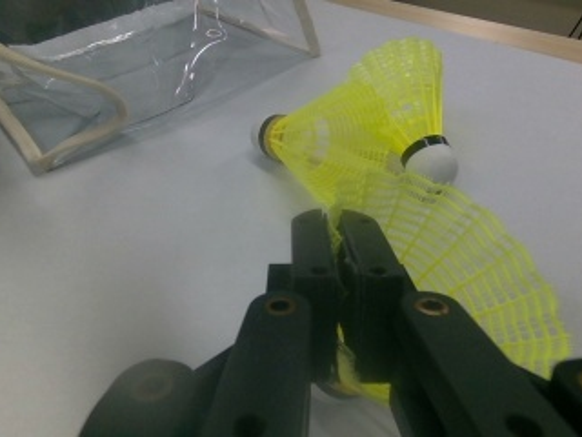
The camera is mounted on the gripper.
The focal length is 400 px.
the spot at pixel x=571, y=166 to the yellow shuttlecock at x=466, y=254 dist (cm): 11
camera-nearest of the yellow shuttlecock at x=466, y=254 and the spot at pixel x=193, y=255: yellow shuttlecock at x=466, y=254
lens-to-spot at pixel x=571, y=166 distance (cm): 22
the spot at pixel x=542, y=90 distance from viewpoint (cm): 28
